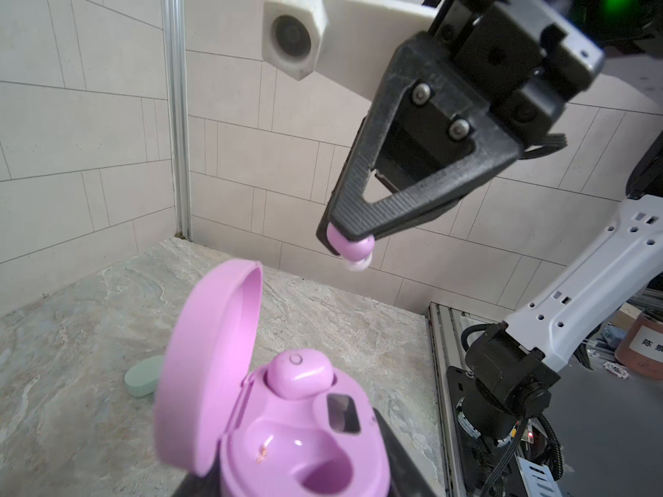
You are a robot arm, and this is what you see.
Q: Of the lid at (206, 378) and the spot at (298, 359), which is a longer way from the camera?
A: spot at (298, 359)
Q: Compute the depth of the lilac charging case at (296, 430) in camera coordinates. Use cm.
A: 6.7
Q: Which lies at the greater depth: the empty socket at (319, 467) or the spot at (563, 357)?
A: spot at (563, 357)
Q: Range to the spot at (2, 314), in cm?
A: 42.5
Q: checking depth order, the spot at (519, 215) or the spot at (173, 184) nearer the camera?
A: spot at (519, 215)
Q: Which of the spot at (361, 184) and the spot at (100, 93) is at the front, depth-wise?
A: spot at (361, 184)
